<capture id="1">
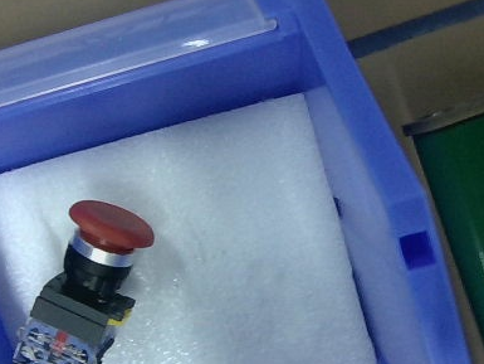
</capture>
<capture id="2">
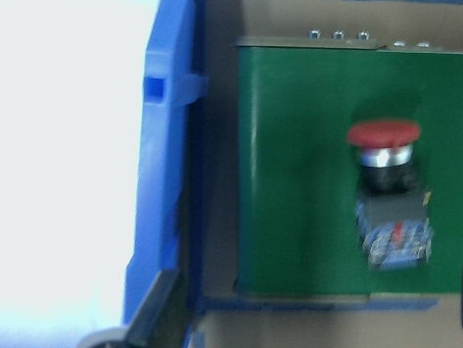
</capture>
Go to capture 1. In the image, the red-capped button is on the left.
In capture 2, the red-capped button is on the right.
